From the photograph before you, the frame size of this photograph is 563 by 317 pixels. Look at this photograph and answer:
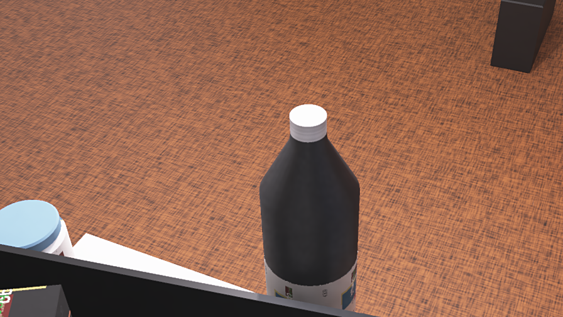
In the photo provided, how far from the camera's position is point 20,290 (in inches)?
22.59

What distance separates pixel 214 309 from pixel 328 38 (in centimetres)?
197.7

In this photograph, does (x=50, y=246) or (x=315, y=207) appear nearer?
(x=315, y=207)

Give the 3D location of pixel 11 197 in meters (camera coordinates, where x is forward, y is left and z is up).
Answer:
(1.957, 0.718, -0.104)

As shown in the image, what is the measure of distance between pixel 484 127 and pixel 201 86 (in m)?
0.878

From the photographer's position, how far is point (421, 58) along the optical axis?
2.419 meters

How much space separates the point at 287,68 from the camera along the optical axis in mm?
2399

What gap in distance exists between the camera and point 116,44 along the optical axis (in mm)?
2564

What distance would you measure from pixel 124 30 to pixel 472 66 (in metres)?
1.219

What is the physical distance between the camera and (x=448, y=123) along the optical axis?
2.137 metres

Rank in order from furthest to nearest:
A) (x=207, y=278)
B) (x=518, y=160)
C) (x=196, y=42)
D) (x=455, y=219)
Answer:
(x=196, y=42) → (x=518, y=160) → (x=455, y=219) → (x=207, y=278)

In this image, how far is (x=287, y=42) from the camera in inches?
99.60

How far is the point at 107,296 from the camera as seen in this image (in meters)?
0.685

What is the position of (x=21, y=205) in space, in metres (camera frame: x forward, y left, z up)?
(0.774, 0.273, -0.050)

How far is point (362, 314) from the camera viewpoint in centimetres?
61.1

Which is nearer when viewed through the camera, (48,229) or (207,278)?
(48,229)

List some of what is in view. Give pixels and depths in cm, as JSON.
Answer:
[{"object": "bottle", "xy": [310, 217], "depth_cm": 60.7}]

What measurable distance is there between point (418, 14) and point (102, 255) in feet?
6.501
